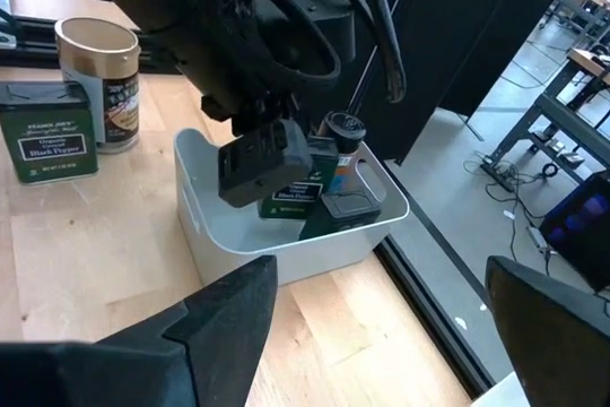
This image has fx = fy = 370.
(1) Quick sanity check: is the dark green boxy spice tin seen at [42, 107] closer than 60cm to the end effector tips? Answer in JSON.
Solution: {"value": true}
